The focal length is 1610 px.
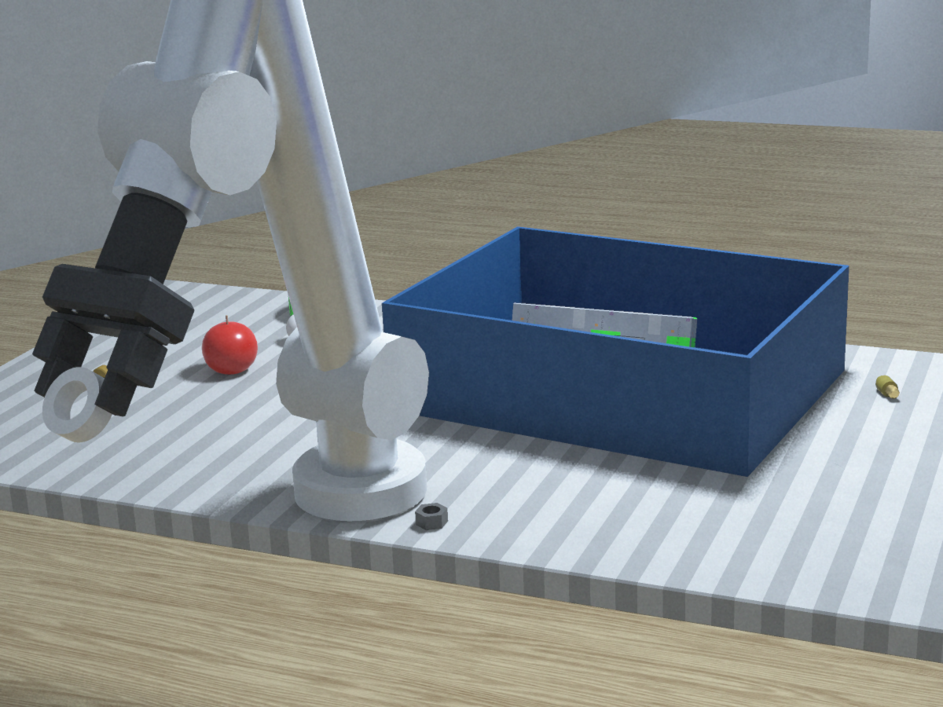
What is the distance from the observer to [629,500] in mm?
1483

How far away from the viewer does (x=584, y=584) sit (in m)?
1.358

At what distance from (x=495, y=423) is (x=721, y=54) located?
4973 millimetres

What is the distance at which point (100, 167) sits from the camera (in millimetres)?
4860

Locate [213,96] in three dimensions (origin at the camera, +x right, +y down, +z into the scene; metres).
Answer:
(-0.195, -0.195, 1.220)

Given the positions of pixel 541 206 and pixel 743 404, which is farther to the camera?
pixel 541 206

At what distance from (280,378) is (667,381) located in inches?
14.34

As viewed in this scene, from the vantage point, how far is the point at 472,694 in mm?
2537

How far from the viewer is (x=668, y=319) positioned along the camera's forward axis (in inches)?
63.90

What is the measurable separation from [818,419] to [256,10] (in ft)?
2.392

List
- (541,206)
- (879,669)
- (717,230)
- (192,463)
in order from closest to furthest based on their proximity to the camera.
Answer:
(192,463)
(879,669)
(717,230)
(541,206)

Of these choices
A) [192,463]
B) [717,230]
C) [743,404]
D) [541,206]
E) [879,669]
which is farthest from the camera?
[541,206]

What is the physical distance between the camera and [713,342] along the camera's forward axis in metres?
1.825

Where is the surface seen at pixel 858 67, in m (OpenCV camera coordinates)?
(1.652, -1.222, 6.888)

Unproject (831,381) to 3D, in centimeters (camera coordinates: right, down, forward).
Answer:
(38.5, 3.0, 172.4)

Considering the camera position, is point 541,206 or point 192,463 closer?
point 192,463

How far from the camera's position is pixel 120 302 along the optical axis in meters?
1.192

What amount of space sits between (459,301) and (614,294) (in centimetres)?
19.2

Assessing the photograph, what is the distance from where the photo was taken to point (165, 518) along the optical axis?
1508mm

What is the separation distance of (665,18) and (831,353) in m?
4.611

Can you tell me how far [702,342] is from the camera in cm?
183.2

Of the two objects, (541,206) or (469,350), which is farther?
(541,206)

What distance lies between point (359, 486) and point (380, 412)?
7.3cm
